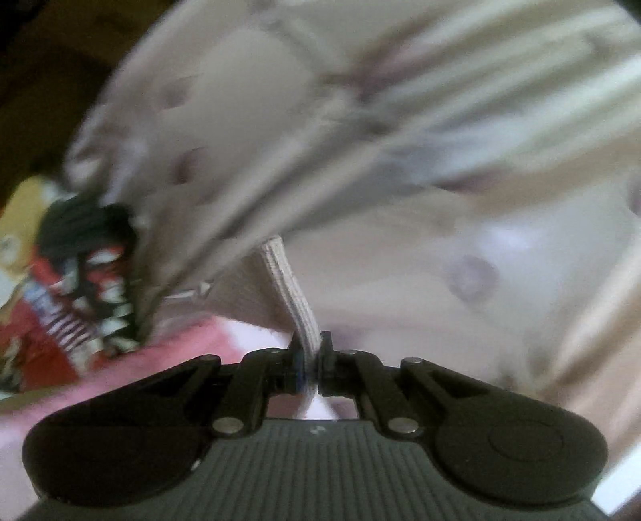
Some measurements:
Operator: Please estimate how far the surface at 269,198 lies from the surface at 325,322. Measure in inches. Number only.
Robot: 8.5
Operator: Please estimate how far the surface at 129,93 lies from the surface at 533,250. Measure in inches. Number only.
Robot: 29.2
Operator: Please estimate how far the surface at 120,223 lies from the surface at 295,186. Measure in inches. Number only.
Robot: 16.2
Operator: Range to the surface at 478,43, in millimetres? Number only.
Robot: 298
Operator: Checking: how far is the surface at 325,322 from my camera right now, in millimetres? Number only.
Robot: 487
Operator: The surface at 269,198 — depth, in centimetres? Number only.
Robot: 39.7
